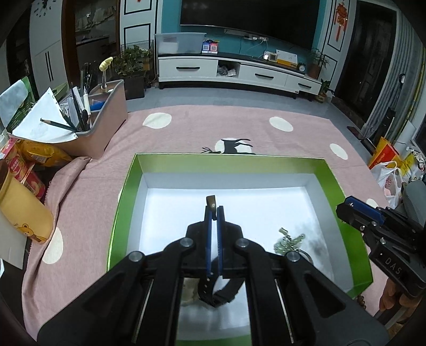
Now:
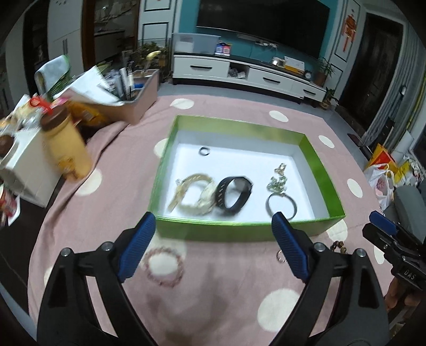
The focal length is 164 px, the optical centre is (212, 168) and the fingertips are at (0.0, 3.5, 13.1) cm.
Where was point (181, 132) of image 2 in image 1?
[148, 175]
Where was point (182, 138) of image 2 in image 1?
[151, 182]
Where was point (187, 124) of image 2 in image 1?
[153, 165]
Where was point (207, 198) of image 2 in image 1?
[189, 295]
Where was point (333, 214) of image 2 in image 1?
[358, 280]
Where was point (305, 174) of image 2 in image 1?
[322, 210]
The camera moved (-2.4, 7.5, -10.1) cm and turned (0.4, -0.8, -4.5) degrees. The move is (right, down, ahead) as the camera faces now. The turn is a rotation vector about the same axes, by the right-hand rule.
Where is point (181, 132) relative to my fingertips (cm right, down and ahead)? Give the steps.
In image 1: (148, 175)
Lens distortion: small
Corrected for the turn = (148, 175) rotated by (-0.4, 0.8, 4.5) degrees = (150, 171)
Shift in y = 171 - 132 = 39 px
Pixels from centre = 171 - 168 = 3 px
Depth = (focal length × move down - pixels from centre × move ahead) / shift = (164 × 7.5 - 3 × (-10.1)) / 39 = (1230 - (-30.3)) / 39 = 1260.3 / 39 = 32.3 cm
Right of the camera ≈ -6.3 cm
Down from the camera ≈ -7.3 cm
From the fingertips = (right, down, depth) - fingertips = (-6.3, -7.3, 32.3) - (0.0, 3.5, 13.1) = (-6.3, -10.8, 19.2) cm
Between the fingers? no
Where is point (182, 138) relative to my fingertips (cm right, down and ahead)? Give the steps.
In image 1: (151, 182)
Lens distortion: small
Corrected for the turn = (151, 182) rotated by (-0.4, 0.8, 4.5) degrees = (153, 178)
Shift in y = 178 - 138 = 40 px
Pixels from centre = 178 - 168 = 10 px
Depth = (focal length × move down - pixels from centre × move ahead) / shift = (164 × 7.5 - 10 × (-10.1)) / 40 = (1230 - (-101)) / 40 = 1331 / 40 = 33.3 cm
Right of the camera ≈ -6.4 cm
Down from the camera ≈ -6.3 cm
From the fingertips = (right, down, depth) - fingertips = (-6.4, -6.3, 33.3) - (0.0, 3.5, 13.1) = (-6.4, -9.8, 20.2) cm
Between the fingers? no
